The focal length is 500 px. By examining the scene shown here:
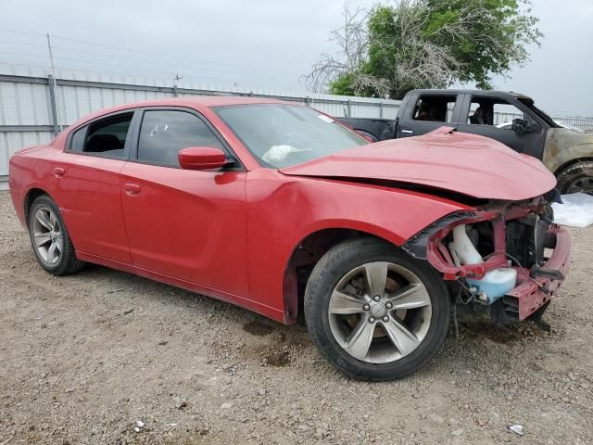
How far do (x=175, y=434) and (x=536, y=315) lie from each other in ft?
7.23

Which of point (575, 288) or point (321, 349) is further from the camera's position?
point (575, 288)

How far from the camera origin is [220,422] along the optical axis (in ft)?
7.94

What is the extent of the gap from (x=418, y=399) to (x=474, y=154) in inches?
55.9

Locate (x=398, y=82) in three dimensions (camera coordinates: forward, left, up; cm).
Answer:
(2402, -496, 675)

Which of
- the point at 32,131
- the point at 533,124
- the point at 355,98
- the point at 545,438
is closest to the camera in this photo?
the point at 545,438

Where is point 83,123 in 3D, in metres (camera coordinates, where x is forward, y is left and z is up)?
(4.29, 1.84, 0.85)

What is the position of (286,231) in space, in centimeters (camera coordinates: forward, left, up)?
(279, 5, -5)

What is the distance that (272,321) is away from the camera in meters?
3.51

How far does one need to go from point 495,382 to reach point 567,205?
5.07m

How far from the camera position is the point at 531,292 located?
253cm

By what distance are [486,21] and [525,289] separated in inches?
983

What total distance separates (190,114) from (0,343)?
6.51ft

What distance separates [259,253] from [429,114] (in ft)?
20.6

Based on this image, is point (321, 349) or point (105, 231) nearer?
point (321, 349)

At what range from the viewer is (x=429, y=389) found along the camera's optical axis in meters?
2.63

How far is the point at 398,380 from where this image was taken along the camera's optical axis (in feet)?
8.86

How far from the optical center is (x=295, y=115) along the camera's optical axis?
378cm

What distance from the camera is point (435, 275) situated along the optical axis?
2.55 m

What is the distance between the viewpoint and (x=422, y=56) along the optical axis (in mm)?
23516

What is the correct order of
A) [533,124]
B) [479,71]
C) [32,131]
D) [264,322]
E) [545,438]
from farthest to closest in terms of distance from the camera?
1. [479,71]
2. [32,131]
3. [533,124]
4. [264,322]
5. [545,438]

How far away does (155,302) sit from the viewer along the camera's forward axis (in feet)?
12.9

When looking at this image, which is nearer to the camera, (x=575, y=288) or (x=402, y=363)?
(x=402, y=363)
